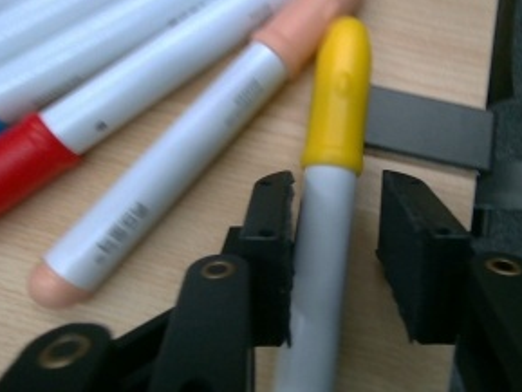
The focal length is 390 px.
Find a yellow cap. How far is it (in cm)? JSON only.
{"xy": [342, 80], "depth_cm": 11.1}
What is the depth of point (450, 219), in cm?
7.3
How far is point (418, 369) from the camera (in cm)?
10.7
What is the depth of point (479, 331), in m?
0.064
